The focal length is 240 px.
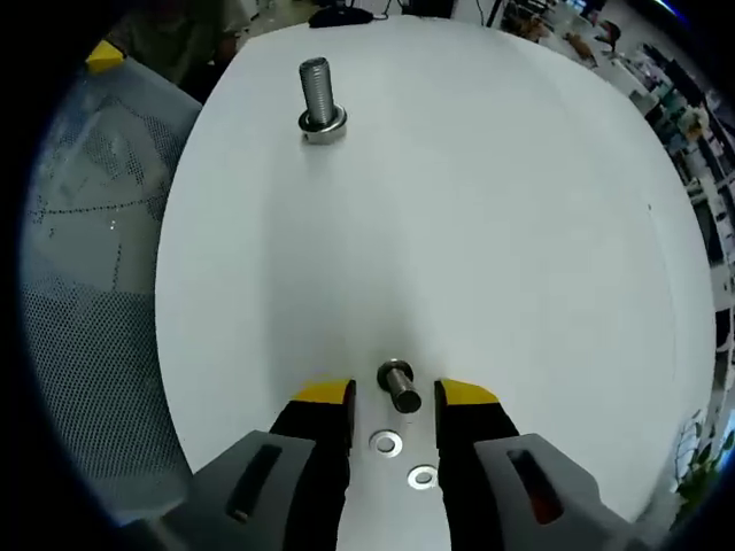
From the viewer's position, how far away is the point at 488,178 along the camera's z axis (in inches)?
6.92

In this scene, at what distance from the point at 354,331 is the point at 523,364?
4.66 inches

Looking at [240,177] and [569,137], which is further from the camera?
[569,137]

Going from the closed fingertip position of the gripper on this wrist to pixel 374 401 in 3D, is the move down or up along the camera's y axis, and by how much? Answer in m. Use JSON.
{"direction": "down", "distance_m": 0.021}

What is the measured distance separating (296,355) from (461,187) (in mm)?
164

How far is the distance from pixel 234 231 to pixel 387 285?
117mm

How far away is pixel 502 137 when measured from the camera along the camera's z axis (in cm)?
19.2

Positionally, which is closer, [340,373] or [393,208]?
[340,373]

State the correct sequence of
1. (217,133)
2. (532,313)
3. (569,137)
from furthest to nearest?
(569,137) > (217,133) > (532,313)

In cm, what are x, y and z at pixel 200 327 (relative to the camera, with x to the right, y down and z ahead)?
(-12.8, 3.8, 13.2)

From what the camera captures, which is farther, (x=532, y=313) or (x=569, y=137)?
(x=569, y=137)

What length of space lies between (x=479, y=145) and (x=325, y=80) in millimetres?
142

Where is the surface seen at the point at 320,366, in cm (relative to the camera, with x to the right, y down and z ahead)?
(-3.7, 5.5, 13.4)

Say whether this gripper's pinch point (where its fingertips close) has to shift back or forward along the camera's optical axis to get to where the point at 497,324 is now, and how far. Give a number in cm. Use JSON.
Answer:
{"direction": "forward", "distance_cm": 1.9}

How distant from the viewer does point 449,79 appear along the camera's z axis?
0.215 m

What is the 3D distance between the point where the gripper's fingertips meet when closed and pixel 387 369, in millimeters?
10

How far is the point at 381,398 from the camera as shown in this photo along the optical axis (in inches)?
5.16

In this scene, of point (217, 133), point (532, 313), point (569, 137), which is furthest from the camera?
point (569, 137)

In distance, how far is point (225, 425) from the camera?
0.116m

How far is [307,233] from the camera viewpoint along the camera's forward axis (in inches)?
6.04

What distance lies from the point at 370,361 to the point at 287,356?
5.1cm

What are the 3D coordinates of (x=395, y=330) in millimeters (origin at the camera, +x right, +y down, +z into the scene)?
(7, 33, 142)

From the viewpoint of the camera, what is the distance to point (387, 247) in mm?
155

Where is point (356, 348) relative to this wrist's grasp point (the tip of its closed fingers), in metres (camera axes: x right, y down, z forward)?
(-0.027, -0.011, 0.010)

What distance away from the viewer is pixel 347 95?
19.3cm

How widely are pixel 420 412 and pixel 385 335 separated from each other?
5.4 centimetres

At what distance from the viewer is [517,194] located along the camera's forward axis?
0.573 feet
